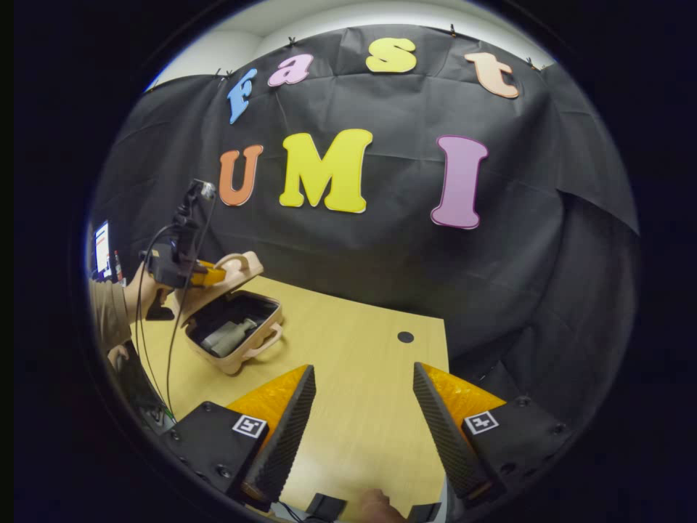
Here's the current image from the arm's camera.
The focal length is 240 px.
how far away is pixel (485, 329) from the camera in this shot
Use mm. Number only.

720

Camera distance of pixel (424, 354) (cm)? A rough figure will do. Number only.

59

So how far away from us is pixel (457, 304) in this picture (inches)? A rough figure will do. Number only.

29

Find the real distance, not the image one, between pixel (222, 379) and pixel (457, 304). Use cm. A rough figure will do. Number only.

78

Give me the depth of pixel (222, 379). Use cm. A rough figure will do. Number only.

43

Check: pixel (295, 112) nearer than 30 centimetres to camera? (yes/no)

no

